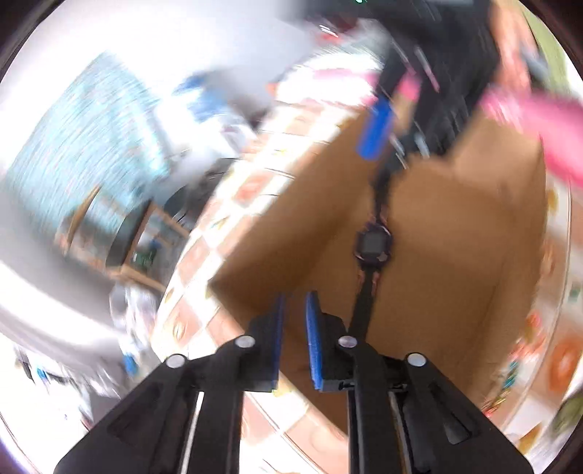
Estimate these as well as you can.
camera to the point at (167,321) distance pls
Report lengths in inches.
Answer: 14.6 inches
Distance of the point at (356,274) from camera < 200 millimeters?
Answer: no
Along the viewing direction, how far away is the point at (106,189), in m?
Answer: 1.145 meters
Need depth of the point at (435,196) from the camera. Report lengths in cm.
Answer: 24.4 centimeters
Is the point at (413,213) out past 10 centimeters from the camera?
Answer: yes
